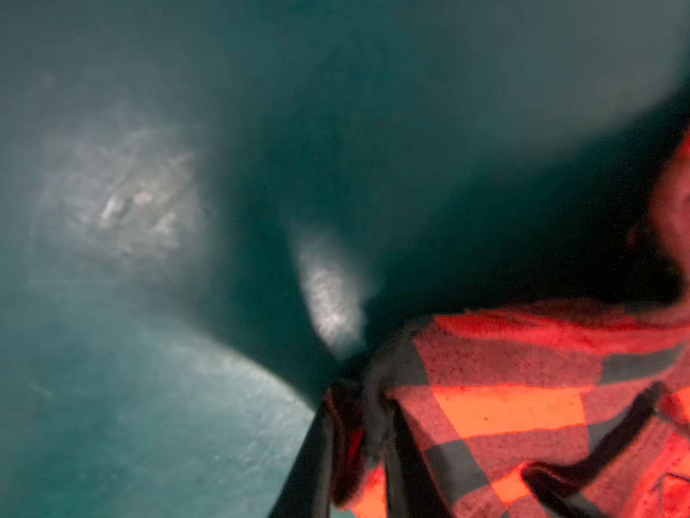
how far pixel x=154, y=386 from pixel x=422, y=314
(A) 6 inches
(B) 1 inch
(C) 3 inches
(C)
Which is nearer to us in this shot, pixel x=247, y=435 or pixel x=543, y=238?
(A) pixel x=543, y=238
(B) pixel x=247, y=435
(A)
camera distance: pixel x=253, y=361 less than pixel x=579, y=66?
(A) No
(B) Yes
(A)
